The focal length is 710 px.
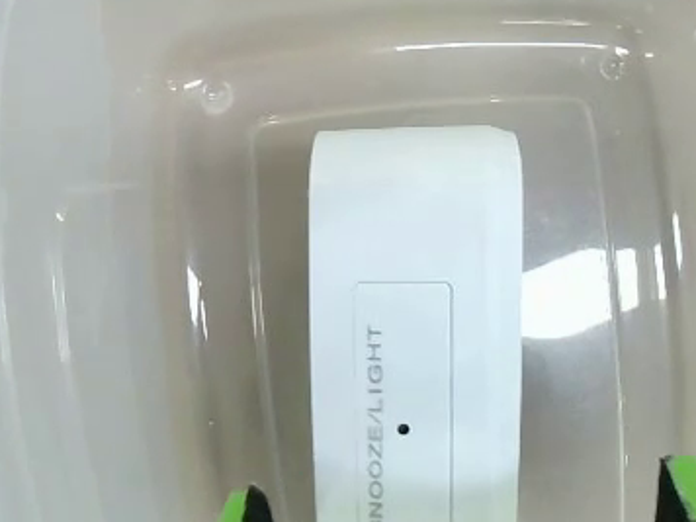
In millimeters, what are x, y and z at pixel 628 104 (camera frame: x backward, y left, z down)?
(-223, -94, -54)

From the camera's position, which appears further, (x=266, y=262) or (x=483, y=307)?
(x=266, y=262)

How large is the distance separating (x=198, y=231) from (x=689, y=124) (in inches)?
6.67

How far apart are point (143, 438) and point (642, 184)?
0.597 feet

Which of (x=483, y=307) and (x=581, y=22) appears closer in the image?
(x=483, y=307)

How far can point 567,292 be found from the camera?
22.8cm

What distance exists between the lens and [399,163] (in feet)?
0.512

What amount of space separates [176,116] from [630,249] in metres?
0.157

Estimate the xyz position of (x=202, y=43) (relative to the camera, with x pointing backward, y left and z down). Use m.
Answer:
(-0.213, 0.047, -0.068)

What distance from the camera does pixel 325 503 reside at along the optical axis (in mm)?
157

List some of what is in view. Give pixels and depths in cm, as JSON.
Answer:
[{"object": "bare clock", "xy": [411, 423], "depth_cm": 15.4}]

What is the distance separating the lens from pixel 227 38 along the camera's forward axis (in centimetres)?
21.4

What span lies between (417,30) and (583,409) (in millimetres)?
138

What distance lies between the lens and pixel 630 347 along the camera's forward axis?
8.95 inches

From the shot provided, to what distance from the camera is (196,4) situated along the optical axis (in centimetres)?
19.0

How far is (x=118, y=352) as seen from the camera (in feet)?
0.631

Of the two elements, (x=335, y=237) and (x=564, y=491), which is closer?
(x=335, y=237)

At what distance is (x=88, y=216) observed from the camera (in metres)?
0.179
